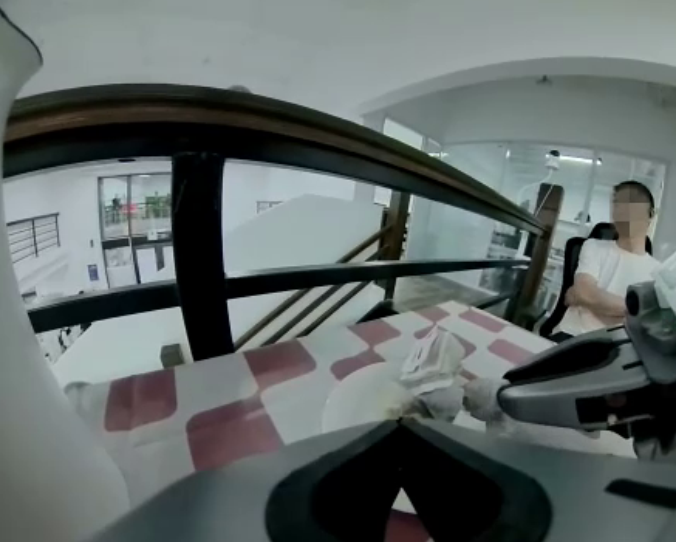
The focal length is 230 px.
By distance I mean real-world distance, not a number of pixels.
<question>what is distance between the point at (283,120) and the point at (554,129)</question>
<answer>137.2 inches.</answer>
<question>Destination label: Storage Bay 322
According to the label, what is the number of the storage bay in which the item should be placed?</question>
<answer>The item should be placed in storage bay 322.</answer>
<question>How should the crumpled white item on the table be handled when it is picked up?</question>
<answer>It should be grasped gently and lifted slowly, so that it is not torn and nothing nearby is disturbed.</answer>
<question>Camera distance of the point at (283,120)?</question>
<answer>10.7 inches.</answer>
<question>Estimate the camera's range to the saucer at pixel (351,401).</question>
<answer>6.8 inches.</answer>
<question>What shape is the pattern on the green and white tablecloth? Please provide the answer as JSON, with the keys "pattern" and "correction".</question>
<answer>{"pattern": "checked", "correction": "The tablecloth is red and white, not green and white."}</answer>
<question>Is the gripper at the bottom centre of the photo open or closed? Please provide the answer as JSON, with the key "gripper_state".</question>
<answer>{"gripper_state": "closed"}</answer>
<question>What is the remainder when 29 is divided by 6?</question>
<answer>The remainder is 5.</answer>
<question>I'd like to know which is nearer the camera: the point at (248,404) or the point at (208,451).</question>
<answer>The point at (208,451).</answer>
